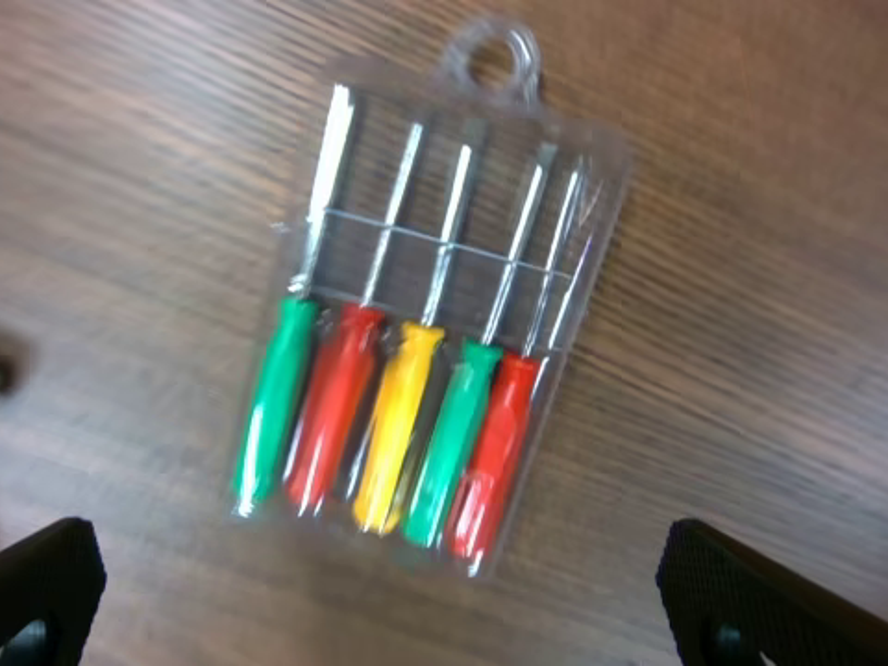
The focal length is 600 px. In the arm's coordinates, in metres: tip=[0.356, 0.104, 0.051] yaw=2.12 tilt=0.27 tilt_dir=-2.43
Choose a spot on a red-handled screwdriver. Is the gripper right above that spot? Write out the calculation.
Red-handled screwdriver: pixel (485, 483)
Spot straight below the gripper: (392, 418)
Error right in the picture ~ 0.025 m
Error up in the picture ~ -0.017 m
Picture right, in the arm's axes = (cos(yaw), sin(yaw)) = (cos(2.12), sin(2.12)) = (-0.522, 0.853)
Picture up, in the arm's axes = (-sin(yaw), cos(yaw)) = (-0.853, -0.522)
Move = error right * picture right + error up * picture up = 0.025 * (-0.522, 0.853) + (-0.017) * (-0.853, -0.522) = (0.001, 0.030) m
Goal = tip + move = (0.356, 0.104) + (0.001, 0.030) = (0.357, 0.134) m
Distance to move = sqrt(0.001**2 + 0.030**2) = 0.030 m
Lined up (within 0.02 m)? 0.030 >= 0.02, so no
